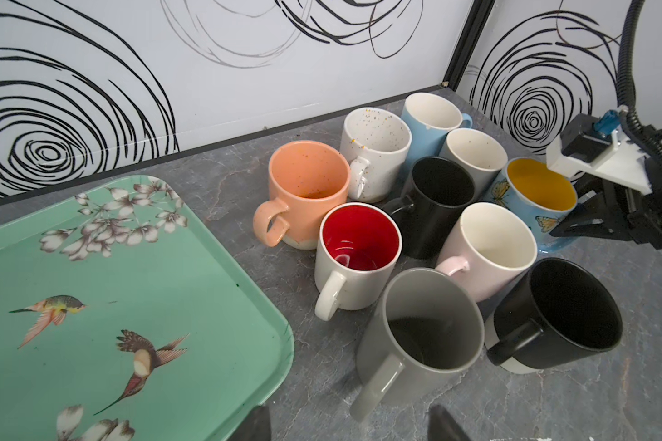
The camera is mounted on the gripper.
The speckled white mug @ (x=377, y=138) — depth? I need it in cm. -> 43.3 centimeters
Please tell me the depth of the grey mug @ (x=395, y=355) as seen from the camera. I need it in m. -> 0.215 meters
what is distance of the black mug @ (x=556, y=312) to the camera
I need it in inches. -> 12.8 inches
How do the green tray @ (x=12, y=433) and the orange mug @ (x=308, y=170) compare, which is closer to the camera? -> the green tray
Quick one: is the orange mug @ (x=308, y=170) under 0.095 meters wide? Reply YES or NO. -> YES
